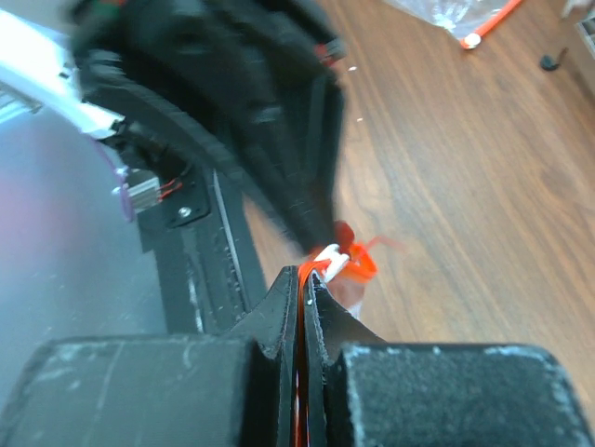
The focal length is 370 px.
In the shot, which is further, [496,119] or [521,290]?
[496,119]

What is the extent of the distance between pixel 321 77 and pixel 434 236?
1.076 ft

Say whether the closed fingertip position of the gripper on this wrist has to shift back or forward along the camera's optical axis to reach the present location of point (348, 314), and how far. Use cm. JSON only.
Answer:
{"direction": "back", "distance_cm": 5.6}

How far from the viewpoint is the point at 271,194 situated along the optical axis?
155 mm

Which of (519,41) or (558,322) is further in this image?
(519,41)

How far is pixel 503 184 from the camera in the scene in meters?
0.434

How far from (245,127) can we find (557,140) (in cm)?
44.7

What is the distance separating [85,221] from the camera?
0.575m

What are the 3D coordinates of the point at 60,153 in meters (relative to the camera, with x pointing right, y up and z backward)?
(-0.428, 0.133, -0.634)

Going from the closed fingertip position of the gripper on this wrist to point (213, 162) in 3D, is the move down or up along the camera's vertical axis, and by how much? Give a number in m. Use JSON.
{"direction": "up", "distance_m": 0.045}

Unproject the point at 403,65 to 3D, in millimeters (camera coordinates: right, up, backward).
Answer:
(139, 232, -515)

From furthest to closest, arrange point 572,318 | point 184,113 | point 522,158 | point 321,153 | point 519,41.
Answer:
point 519,41
point 522,158
point 572,318
point 321,153
point 184,113

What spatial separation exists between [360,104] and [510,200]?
234 millimetres

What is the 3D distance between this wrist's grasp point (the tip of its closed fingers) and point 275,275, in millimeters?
332

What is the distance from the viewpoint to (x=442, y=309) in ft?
1.357

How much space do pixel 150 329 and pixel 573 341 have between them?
502 mm

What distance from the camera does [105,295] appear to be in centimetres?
52.6

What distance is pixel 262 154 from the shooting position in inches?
5.52

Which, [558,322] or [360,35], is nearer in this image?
[558,322]

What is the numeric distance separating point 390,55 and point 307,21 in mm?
430

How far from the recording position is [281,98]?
0.511 feet

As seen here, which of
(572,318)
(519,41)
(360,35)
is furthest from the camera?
(360,35)

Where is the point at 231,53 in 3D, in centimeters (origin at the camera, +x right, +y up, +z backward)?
(-2.2, 5.3, -11.0)

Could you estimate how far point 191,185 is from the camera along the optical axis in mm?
540

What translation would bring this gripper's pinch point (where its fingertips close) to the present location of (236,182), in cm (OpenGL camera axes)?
(-2.7, 3.7, -0.5)

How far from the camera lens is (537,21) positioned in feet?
1.576

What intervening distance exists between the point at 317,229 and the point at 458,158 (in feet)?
1.183
